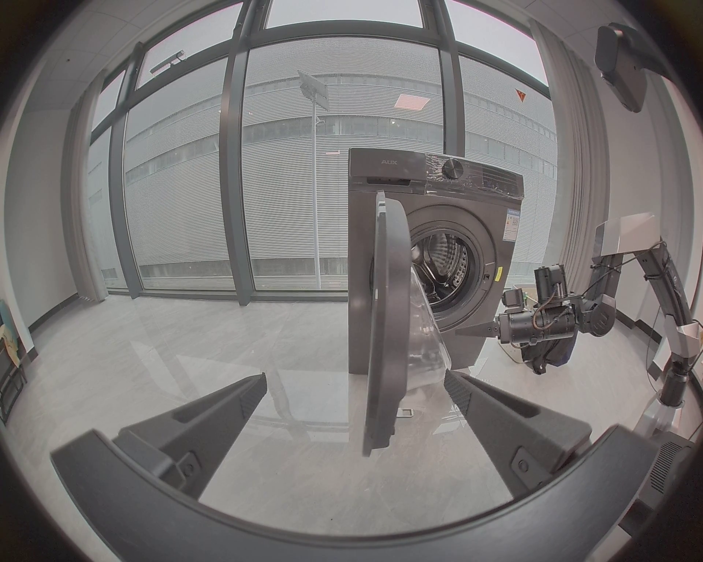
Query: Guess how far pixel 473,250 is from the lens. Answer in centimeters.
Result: 54.3 centimeters.
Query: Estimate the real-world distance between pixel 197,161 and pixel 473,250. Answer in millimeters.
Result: 1788 millimeters.
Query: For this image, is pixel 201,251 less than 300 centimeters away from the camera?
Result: Yes.
